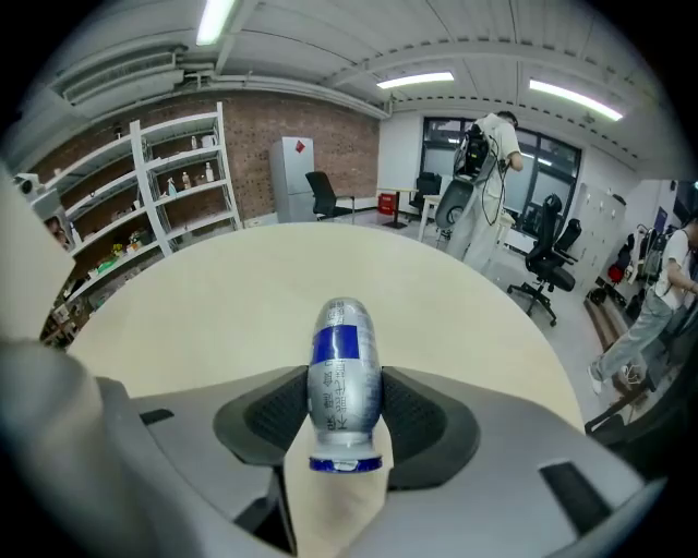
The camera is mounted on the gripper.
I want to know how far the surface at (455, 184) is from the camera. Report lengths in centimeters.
108.9 centimeters.

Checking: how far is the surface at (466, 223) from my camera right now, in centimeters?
118.3 centimeters.

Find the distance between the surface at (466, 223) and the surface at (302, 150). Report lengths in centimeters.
242.2 centimeters.

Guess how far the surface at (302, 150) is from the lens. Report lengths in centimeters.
203.5 centimeters.

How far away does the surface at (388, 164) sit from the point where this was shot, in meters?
3.793 meters.

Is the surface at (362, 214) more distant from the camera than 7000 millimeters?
No.

